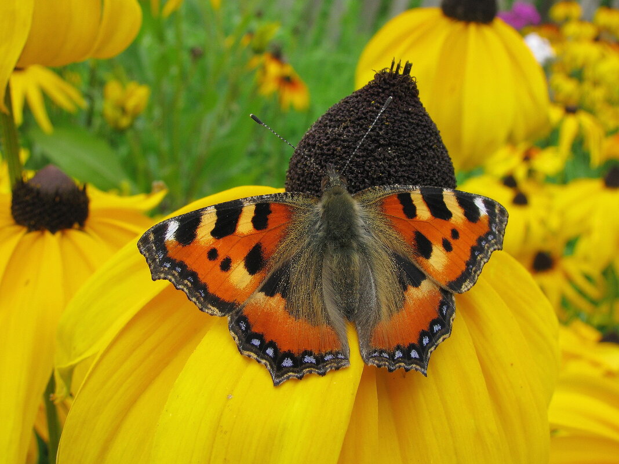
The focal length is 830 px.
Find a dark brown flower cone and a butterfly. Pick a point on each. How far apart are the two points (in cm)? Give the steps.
Dark brown flower cone: pixel (381, 146), depth ≈ 11.2 cm
Butterfly: pixel (331, 271), depth ≈ 11.4 cm
Gap in the image plane ≈ 1.8 cm
Depth gap = 11.4 - 11.2 = 0.2 cm
Distance = √(gap in the image plane² + depth gap²) = √(1.8² + 0.2²) = 1.8 cm
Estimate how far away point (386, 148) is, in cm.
11.2
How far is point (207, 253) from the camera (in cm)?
10.7
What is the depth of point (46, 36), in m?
0.100
